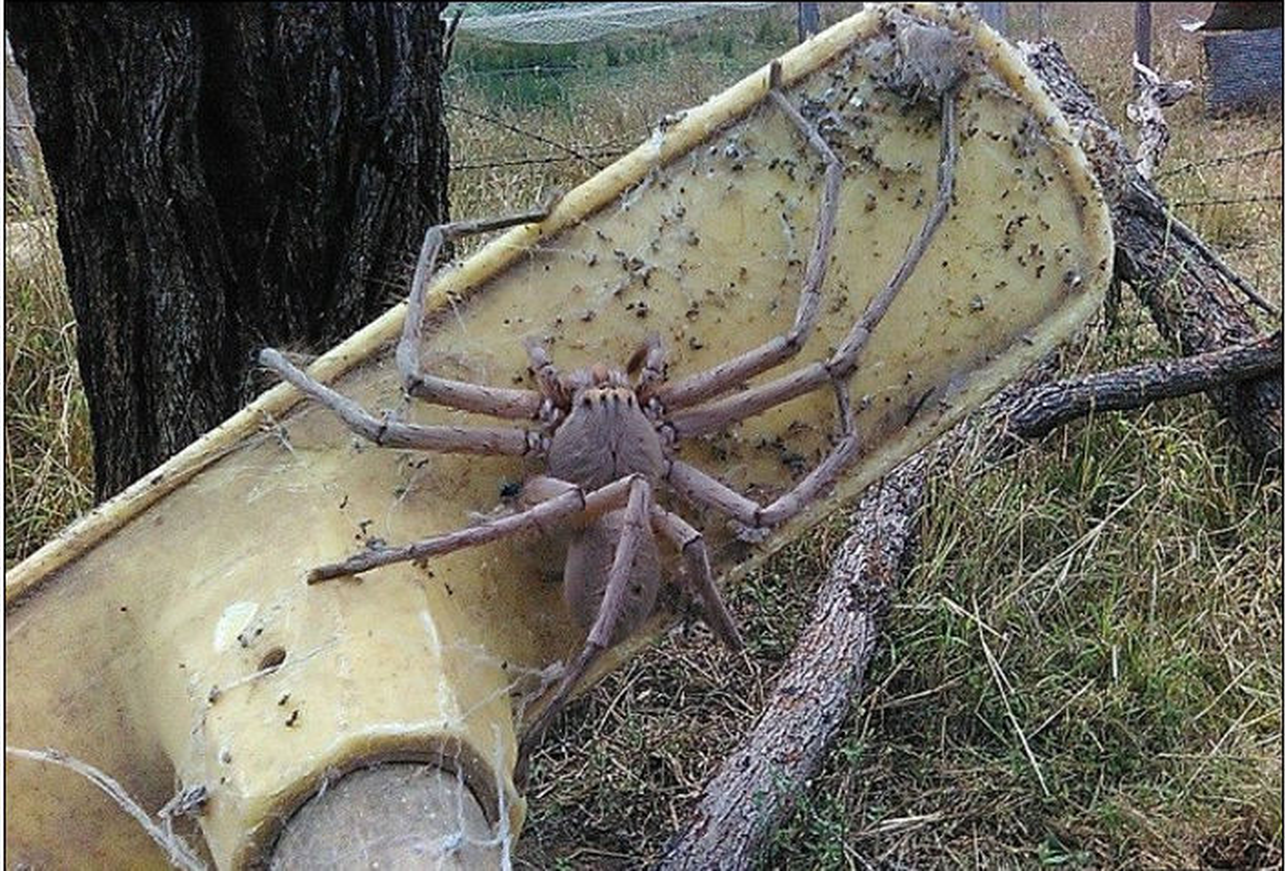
what depth is the large brown spider at x=628, y=438 at
[cm] 39.7
